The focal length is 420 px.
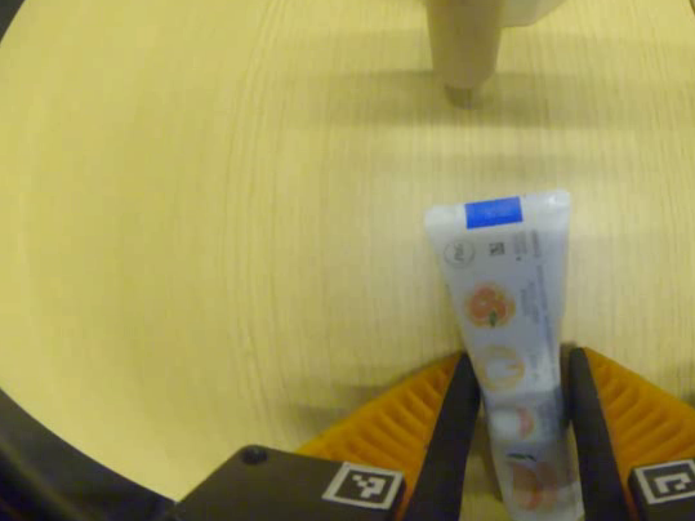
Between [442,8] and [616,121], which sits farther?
[616,121]

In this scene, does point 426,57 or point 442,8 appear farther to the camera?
point 426,57

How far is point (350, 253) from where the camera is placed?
0.15 metres

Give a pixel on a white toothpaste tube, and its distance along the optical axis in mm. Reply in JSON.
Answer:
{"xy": [504, 299], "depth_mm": 119}

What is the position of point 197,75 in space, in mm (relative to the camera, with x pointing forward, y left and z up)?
(175, 81, 92)

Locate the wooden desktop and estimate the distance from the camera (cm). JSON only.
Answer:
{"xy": [205, 169], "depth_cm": 17.1}

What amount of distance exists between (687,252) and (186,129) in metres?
0.23

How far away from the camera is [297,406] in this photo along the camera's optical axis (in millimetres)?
163

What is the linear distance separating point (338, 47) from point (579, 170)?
11.6 cm

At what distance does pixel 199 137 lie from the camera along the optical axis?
17.2cm

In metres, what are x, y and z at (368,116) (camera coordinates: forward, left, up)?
(0.151, -0.006, 0.062)

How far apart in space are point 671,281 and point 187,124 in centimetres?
22.1

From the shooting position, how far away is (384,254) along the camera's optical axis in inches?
5.93

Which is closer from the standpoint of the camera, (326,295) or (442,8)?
(442,8)

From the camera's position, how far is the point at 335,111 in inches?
6.10

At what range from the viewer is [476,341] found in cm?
12.4

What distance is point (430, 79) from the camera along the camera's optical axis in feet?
0.47

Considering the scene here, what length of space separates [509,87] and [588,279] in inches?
3.57

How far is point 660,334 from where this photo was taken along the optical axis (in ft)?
0.41
